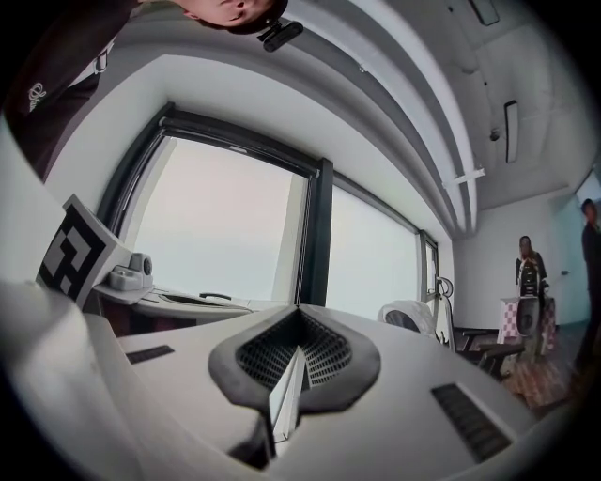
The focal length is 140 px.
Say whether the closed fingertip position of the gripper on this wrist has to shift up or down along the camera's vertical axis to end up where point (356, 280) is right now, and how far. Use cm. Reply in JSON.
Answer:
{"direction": "down", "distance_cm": 21.0}

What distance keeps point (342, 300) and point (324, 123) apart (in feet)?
2.977

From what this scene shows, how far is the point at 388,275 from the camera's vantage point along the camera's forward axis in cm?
105.2

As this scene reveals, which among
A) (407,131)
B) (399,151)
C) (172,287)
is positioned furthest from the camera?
(399,151)

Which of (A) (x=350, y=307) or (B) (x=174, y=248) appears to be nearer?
(B) (x=174, y=248)

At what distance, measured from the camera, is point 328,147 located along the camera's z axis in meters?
0.653

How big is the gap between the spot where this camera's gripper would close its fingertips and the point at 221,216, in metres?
0.565

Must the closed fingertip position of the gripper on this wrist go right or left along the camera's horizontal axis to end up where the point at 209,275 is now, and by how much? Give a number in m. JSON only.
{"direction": "left", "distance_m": 0.349}

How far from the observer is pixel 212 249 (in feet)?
1.674

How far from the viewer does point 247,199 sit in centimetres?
60.8

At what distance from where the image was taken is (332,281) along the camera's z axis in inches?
29.55

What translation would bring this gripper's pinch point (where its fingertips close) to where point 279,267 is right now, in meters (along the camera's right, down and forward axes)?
(-0.093, 0.076, 0.530)

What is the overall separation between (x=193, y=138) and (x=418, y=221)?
1.921m

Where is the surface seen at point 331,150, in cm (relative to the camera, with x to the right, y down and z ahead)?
(15.8, -47.0, 67.8)

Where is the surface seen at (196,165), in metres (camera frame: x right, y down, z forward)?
(-0.465, -0.326, 0.507)

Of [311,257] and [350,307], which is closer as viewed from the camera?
[311,257]

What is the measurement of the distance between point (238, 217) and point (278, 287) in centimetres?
35.9

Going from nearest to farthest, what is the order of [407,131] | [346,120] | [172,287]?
[172,287] → [346,120] → [407,131]

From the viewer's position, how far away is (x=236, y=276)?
540 mm

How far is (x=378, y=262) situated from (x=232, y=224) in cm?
102.2

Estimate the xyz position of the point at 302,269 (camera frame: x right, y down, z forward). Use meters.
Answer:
(0.007, 0.130, 0.604)

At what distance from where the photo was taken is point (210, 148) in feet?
1.772

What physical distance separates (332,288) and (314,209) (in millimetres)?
432

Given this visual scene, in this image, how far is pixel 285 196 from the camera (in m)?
0.706

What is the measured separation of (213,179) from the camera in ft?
1.774

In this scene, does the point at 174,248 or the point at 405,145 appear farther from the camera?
the point at 405,145

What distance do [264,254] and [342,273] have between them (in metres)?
0.461
